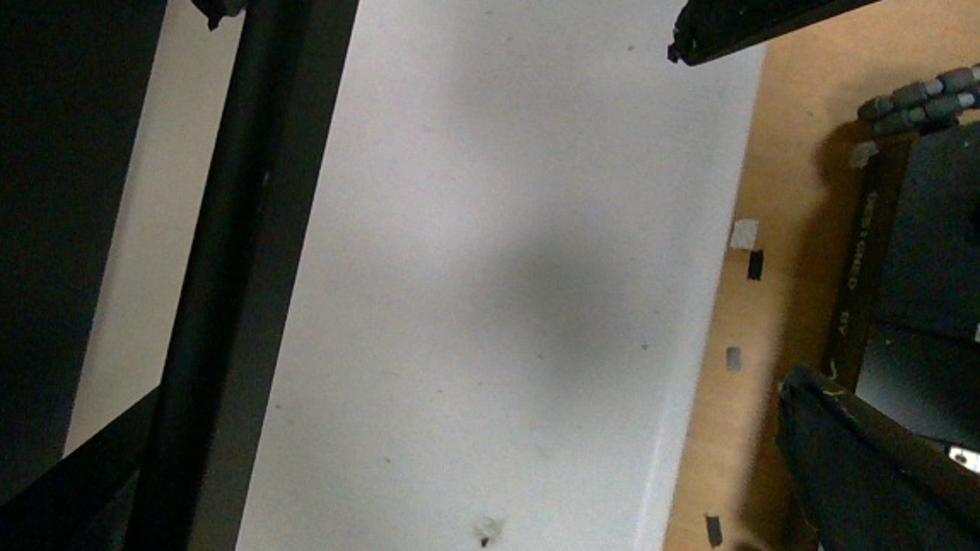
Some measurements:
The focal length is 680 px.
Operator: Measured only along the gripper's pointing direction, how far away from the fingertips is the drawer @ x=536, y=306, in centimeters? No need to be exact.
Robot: Approximately 10 centimeters
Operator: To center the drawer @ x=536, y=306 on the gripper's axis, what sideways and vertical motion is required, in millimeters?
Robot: 26 millimeters to the right; 71 millimeters down
